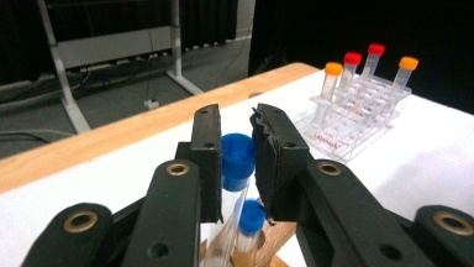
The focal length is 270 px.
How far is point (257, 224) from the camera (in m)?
0.150
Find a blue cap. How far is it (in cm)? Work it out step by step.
Pixel: (238, 147)
Edges: (238, 134), (238, 190)
Apparent size = 190 - 134 = 56 px
Actual size ≈ 2.1 cm
Distance from the camera = focal length · actual size / apparent size = 270 · 2.1 / 56 = 10.1 cm
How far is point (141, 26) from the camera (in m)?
1.993
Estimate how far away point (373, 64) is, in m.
0.420
